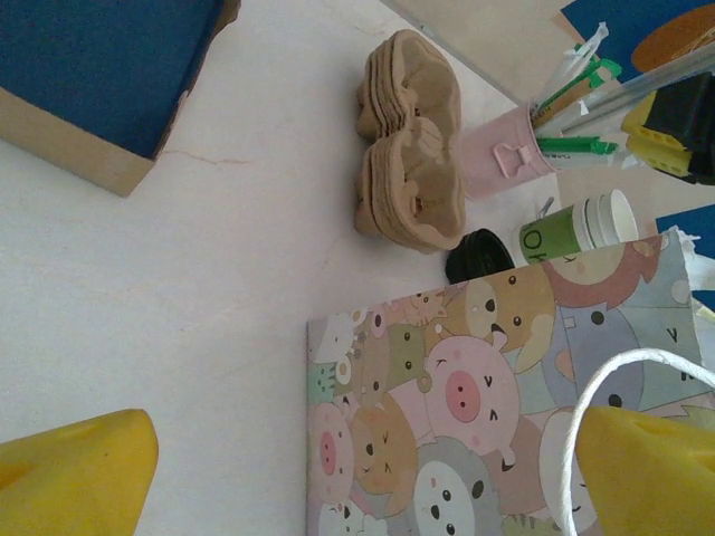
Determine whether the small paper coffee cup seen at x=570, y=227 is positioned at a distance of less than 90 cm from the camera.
yes

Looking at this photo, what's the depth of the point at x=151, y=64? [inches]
About 12.4 in from the camera.

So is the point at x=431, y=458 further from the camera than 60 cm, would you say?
no

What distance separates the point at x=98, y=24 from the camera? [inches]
Depth: 11.6 in.

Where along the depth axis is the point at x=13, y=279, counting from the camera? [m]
I'd estimate 0.241 m.

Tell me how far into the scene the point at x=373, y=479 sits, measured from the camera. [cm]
Looks like 27.5 cm.

